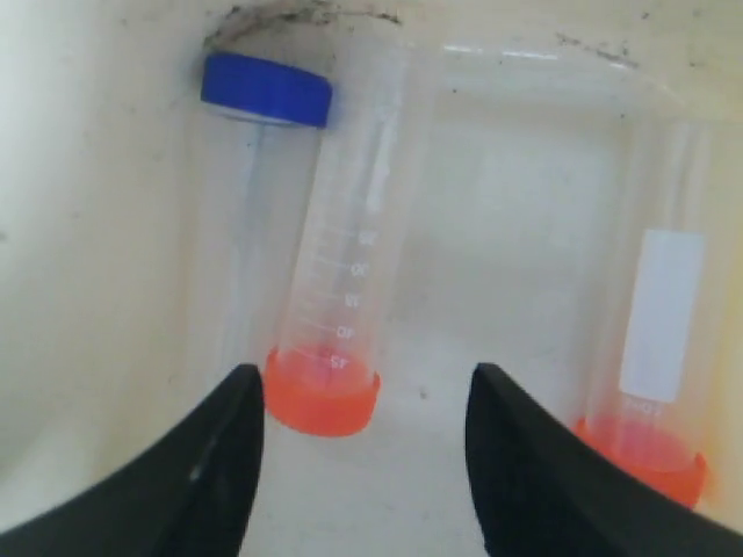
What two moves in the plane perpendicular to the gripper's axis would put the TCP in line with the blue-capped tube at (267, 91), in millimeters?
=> 24 millimeters left / 61 millimeters up
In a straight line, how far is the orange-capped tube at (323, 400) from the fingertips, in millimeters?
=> roughly 40 millimeters
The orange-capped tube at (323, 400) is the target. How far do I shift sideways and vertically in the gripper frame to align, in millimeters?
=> 12 millimeters left / 21 millimeters down
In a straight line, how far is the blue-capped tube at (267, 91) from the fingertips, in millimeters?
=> roughly 79 millimeters
